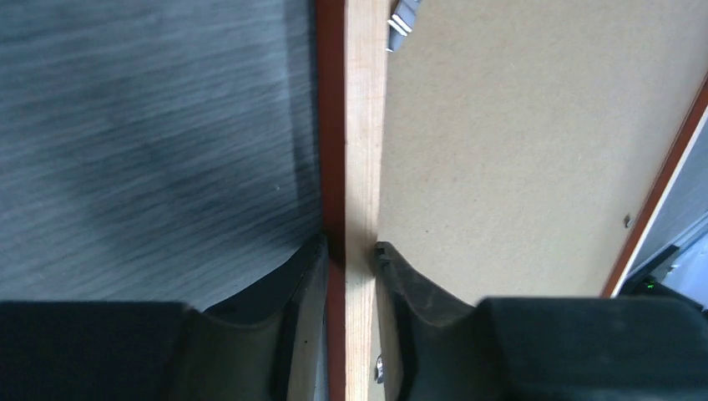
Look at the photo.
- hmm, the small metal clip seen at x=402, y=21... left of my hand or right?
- right
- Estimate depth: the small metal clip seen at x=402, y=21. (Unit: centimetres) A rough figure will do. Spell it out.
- twelve centimetres
